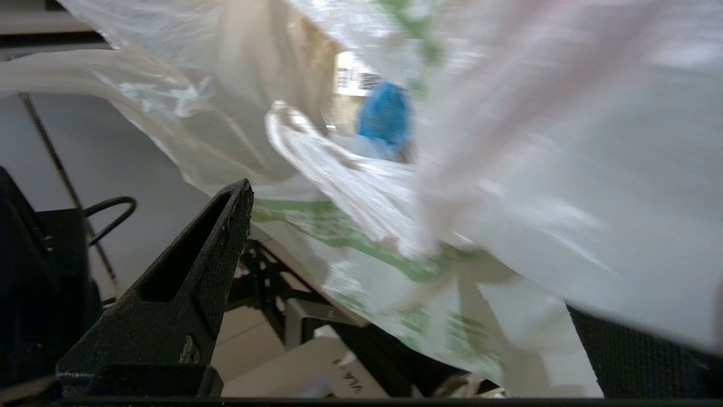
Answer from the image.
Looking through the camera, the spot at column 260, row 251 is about twenty-eight inches away.
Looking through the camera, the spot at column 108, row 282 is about thirty-eight inches away.
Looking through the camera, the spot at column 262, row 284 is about twenty-eight inches away.
